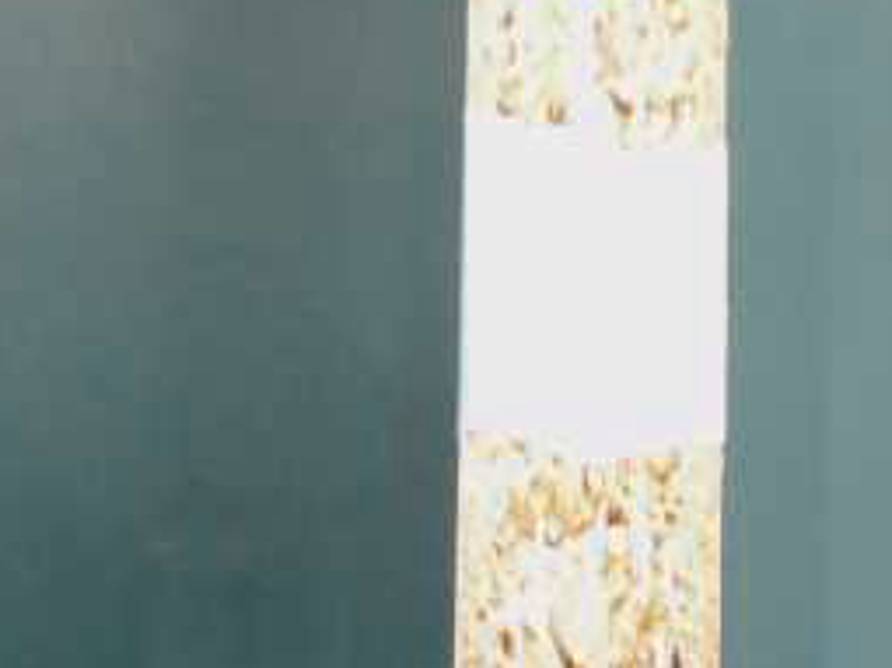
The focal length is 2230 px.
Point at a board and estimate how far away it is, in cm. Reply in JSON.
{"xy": [596, 368], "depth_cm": 12.6}
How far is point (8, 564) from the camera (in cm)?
15.9
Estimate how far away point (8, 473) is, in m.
0.159
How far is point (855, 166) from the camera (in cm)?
16.2
